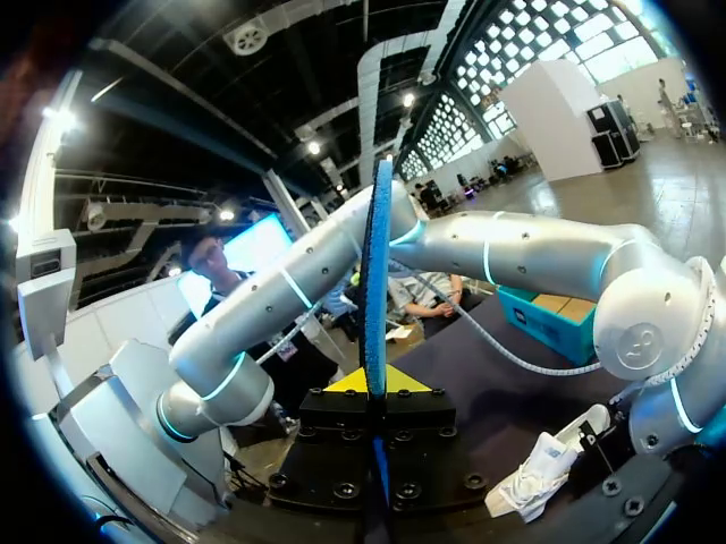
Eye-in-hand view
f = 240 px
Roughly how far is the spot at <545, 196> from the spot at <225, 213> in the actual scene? 8.29 m
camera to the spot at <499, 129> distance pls 5.71 m
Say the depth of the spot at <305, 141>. 6.03 m
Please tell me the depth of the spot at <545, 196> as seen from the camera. 4.07 m
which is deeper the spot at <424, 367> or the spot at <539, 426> the spot at <424, 367>
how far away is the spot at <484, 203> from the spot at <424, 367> 6.60 m
